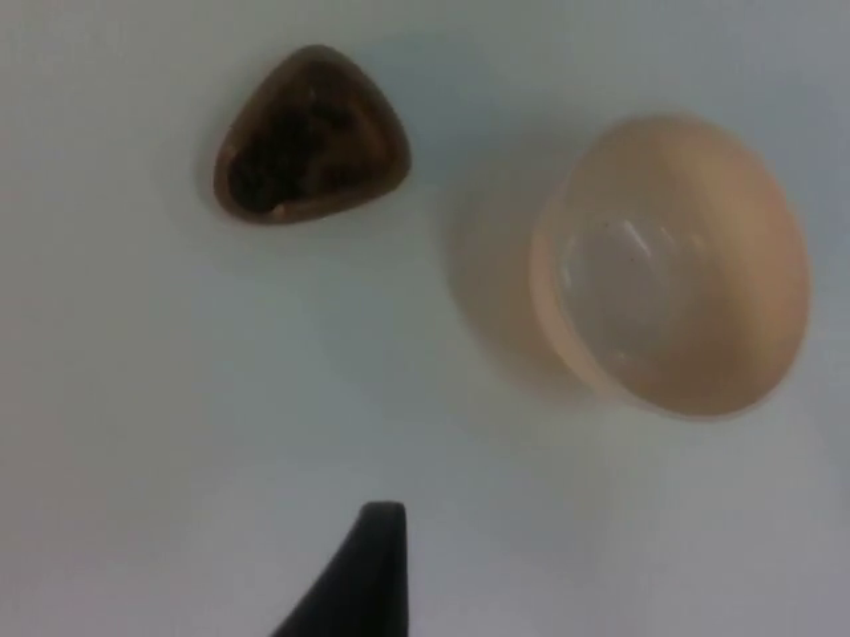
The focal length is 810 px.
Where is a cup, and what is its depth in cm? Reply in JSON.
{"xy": [312, 136], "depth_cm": 37.4}
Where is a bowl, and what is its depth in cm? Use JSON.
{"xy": [566, 319], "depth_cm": 36.4}
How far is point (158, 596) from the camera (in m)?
0.34
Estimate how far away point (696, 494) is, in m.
0.44
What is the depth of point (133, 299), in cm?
35.3
